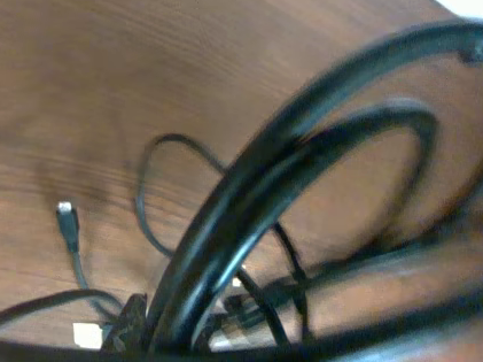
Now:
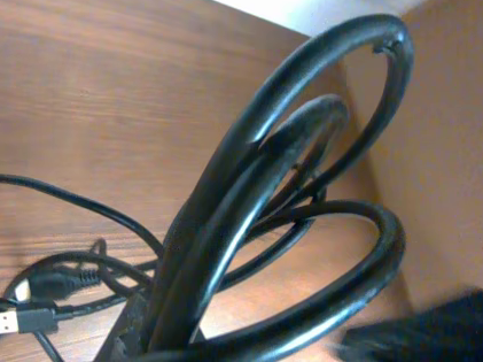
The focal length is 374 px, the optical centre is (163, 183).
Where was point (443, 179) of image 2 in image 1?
out of view
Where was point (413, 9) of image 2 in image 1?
out of view
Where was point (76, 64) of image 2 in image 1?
[281, 36]
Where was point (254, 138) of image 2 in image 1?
moved
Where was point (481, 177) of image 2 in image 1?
out of view
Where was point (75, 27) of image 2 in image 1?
out of view
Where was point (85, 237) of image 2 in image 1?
hidden
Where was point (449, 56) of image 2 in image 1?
out of view
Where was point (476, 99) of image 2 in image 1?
out of view
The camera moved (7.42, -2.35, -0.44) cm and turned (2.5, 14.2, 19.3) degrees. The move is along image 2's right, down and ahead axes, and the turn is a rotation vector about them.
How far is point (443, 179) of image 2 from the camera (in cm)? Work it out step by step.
Same point in image 1: out of view, so can't triangulate
Estimated depth ~ 73.7 cm
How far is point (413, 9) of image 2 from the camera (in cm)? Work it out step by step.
Same point in image 1: out of view, so can't triangulate
Estimated depth ~ 77.2 cm
